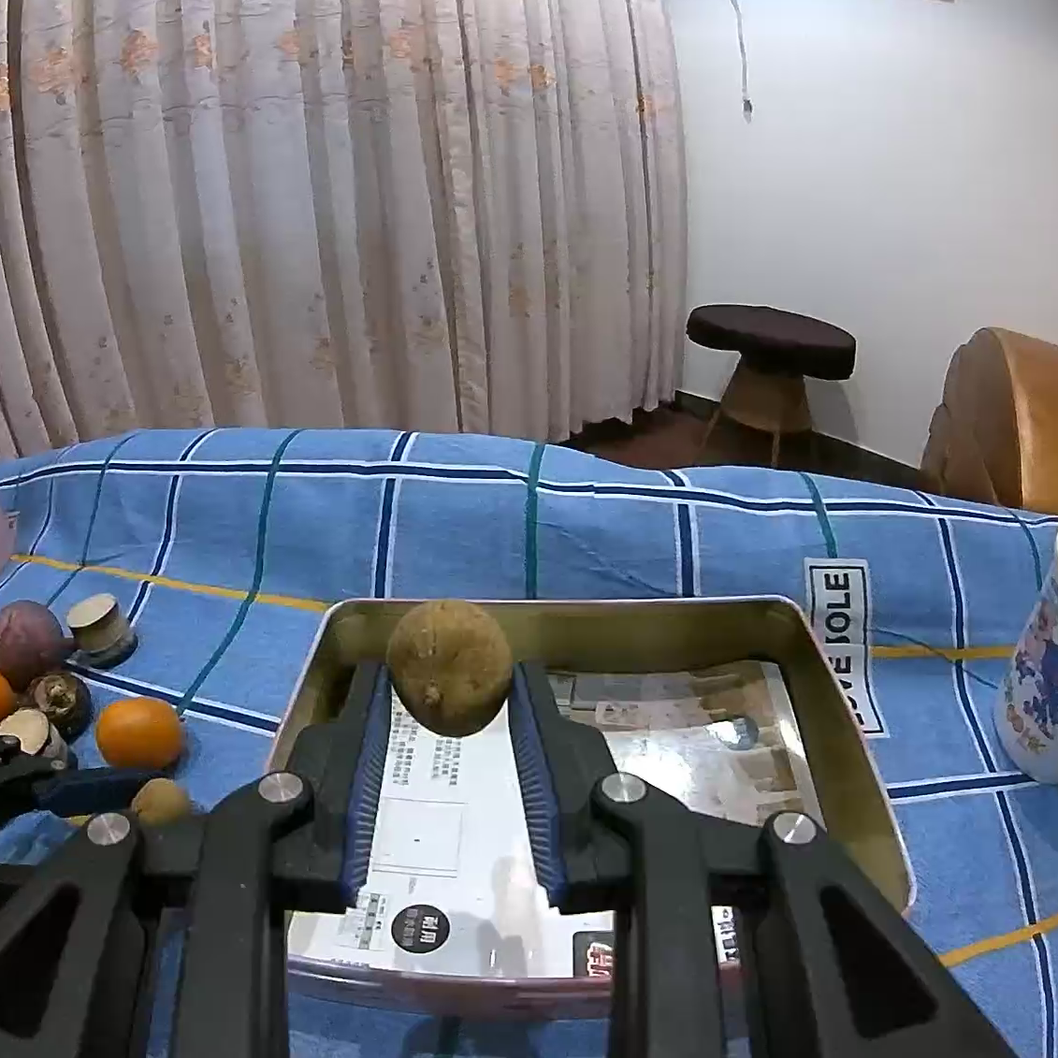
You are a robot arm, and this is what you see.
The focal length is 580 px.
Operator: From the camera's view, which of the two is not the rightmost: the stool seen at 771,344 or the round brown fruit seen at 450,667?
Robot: the round brown fruit
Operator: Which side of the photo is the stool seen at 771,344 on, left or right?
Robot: right
